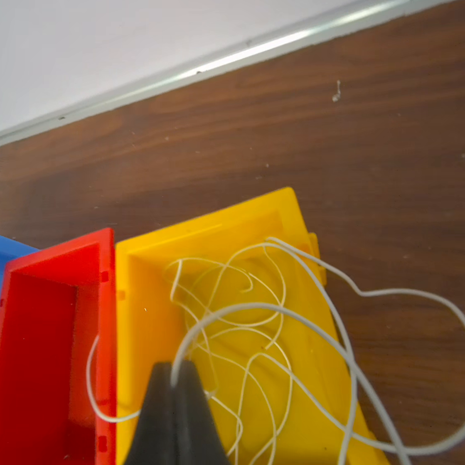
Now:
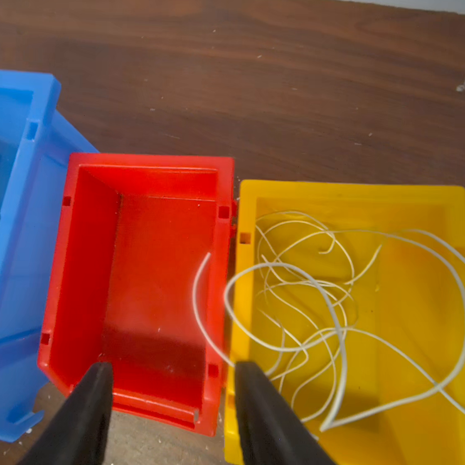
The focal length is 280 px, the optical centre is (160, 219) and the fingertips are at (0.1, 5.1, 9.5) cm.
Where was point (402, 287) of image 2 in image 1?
[305, 305]
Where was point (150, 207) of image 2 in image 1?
[93, 291]
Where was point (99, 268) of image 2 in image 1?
[50, 360]
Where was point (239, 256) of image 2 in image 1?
[118, 313]
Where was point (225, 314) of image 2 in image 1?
[114, 377]
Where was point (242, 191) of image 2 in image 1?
[117, 253]
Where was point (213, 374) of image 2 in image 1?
[103, 447]
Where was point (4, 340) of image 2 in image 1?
out of view
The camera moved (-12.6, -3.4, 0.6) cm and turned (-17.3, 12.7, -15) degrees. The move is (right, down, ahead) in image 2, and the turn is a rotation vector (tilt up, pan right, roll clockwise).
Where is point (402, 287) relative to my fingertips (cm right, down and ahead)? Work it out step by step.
Match in image 1: (305, 305)
Lens distortion: small
Without the rotation = (305, 305) rotated by (17.3, -12.7, 15) degrees = (215, 238)
Disparity in x = 215 - 402 = -187 px
Pixels from centre = 215 - 160 = 55 px
Depth = (focal length × move right - pixels from centre × move ahead) / disparity = (280 × (-12.6) - 55 × 0.6) / (-187) = (-3528 - 33) / (-187) = -3561 / (-187) = 19.0 cm
Right of the camera ≈ 16.4 cm
Down from the camera ≈ 4.4 cm
From the fingertips = (right, down, depth) - fingertips = (16.4, 4.4, 19.0) - (0.1, 5.1, 9.5) = (16.3, -0.7, 9.5) cm
Is that point where the fingertips would close? no
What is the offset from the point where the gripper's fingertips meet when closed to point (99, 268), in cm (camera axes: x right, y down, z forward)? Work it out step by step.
Match in image 1: (50, 360)
Lens distortion: small
Without the rotation = (50, 360) rotated by (17.3, -12.7, 15) degrees = (-40, 236)
Disparity in x = -40 - 99 = -139 px
Pixels from centre = -40 - 160 = -200 px
Depth = (focal length × move right - pixels from centre × move ahead) / disparity = (280 × (-12.6) - (-200) × 0.6) / (-139) = (-3528 - (-120)) / (-139) = -3408 / (-139) = 24.5 cm
Right of the camera ≈ -5.3 cm
Down from the camera ≈ 4.0 cm
From the fingertips = (right, down, depth) - fingertips = (-5.3, 4.0, 24.5) - (0.1, 5.1, 9.5) = (-5.4, -1.1, 15.0) cm
Is that point where the fingertips would close? no
